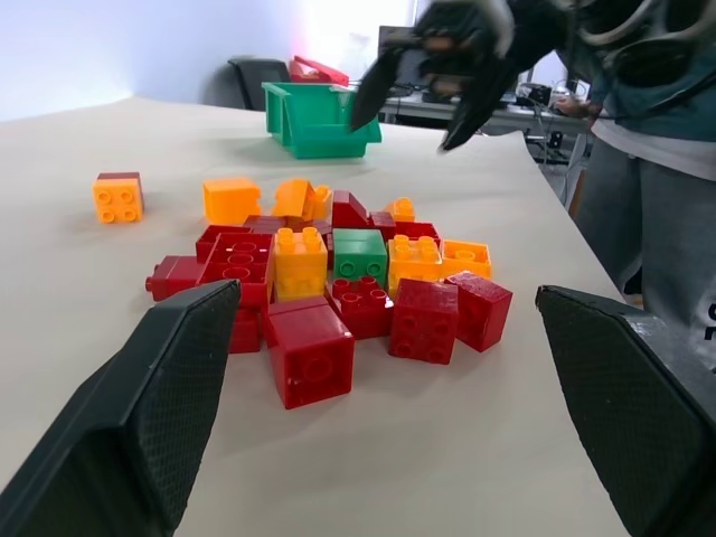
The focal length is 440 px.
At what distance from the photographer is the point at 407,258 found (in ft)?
0.805

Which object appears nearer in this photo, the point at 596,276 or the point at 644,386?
the point at 644,386

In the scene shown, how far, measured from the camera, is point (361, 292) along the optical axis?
0.228 metres

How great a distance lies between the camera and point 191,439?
2.84 inches

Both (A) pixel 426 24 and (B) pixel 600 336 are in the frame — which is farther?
(A) pixel 426 24

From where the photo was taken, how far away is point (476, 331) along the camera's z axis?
21.7 cm

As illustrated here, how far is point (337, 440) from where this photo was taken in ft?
0.539

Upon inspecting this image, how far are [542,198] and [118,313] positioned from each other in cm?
43.8

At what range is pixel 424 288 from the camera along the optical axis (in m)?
0.212

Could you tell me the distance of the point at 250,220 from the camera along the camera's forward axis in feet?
0.984

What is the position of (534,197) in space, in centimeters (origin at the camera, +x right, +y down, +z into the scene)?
(19.8, -8.2, 49.2)

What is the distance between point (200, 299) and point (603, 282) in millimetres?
305

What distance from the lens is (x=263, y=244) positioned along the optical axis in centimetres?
22.8

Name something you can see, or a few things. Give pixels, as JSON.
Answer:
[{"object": "person", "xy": [661, 203]}]

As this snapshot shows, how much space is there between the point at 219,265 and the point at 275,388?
0.060 meters

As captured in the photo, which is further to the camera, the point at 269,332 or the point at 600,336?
the point at 269,332

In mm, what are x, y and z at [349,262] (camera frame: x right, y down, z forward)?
(-4, -4, 243)

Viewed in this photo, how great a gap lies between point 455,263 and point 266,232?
12.1cm
